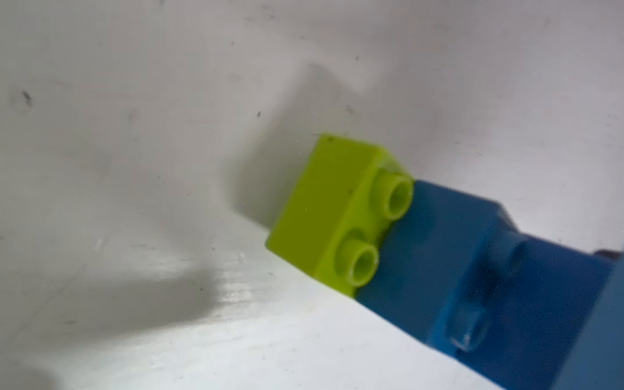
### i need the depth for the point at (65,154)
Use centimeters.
7.2 centimeters

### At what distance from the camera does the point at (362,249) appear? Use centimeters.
9.7 centimeters

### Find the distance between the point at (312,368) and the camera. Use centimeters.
13.9 centimeters

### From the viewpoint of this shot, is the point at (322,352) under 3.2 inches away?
No

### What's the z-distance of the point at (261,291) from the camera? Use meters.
0.116 meters

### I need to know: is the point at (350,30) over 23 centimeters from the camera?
No

